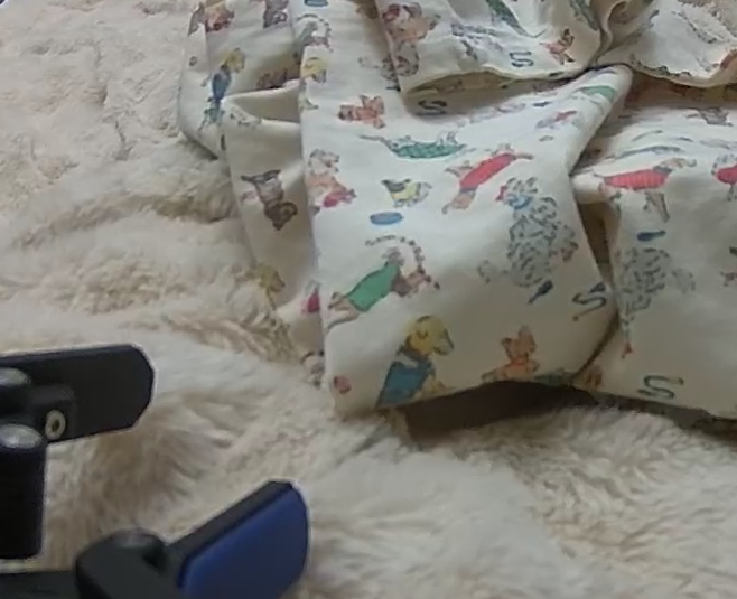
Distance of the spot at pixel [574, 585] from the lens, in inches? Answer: 6.1
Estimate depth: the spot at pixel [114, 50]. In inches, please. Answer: 27.9
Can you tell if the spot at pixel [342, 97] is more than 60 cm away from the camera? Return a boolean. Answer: False
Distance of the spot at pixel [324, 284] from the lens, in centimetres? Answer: 21.0
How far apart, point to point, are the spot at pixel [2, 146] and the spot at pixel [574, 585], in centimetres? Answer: 55.4
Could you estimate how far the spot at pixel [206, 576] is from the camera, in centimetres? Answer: 10.0
